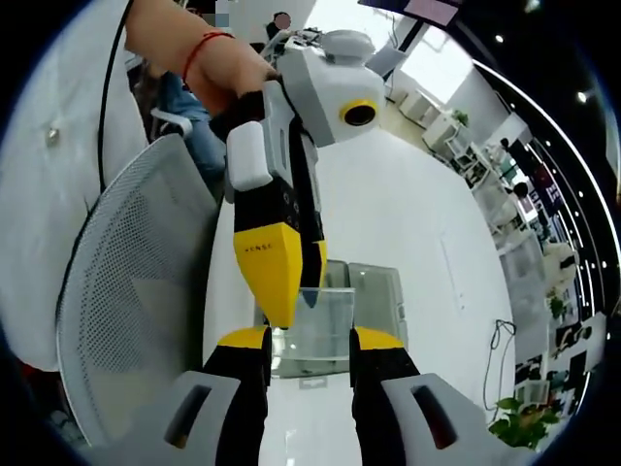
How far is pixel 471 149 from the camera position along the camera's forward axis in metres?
2.357

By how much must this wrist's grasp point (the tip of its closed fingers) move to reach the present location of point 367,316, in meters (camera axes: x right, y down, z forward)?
(0.082, 0.061, 0.167)

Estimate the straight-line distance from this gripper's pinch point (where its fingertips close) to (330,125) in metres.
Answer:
0.142

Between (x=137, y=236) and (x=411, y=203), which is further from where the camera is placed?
(x=411, y=203)

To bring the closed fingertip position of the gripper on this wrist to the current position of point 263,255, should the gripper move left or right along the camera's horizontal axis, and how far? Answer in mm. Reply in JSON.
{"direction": "left", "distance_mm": 25}

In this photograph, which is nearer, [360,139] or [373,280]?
[373,280]

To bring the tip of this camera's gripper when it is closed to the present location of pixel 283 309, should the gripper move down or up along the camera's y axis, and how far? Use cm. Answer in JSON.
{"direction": "up", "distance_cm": 2.8}

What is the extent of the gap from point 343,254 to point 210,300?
23.2cm

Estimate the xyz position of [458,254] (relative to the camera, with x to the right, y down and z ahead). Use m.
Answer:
(0.463, 0.054, 0.525)

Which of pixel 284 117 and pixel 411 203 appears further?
pixel 411 203

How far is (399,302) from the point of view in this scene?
0.323 meters

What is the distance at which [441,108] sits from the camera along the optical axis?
3401 mm

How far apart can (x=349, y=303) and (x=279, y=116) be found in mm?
116

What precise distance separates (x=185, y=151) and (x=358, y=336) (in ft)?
0.888

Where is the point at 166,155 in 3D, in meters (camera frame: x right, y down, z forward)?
(-0.167, -0.094, 0.180)

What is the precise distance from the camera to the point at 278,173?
8.6 centimetres

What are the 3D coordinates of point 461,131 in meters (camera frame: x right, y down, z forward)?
(2.533, -1.792, 2.432)

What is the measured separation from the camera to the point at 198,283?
26.3 centimetres

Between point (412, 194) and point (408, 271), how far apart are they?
279mm

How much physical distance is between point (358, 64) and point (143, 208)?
0.788ft

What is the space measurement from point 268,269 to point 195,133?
0.859m

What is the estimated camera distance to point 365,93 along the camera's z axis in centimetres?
10.2

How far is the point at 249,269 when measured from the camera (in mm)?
90

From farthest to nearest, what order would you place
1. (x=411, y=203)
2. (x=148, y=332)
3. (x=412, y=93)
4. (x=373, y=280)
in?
(x=412, y=93) → (x=411, y=203) → (x=373, y=280) → (x=148, y=332)

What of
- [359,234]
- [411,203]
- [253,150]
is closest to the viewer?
[253,150]

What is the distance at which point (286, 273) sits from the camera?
90 mm

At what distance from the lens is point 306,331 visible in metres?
0.115
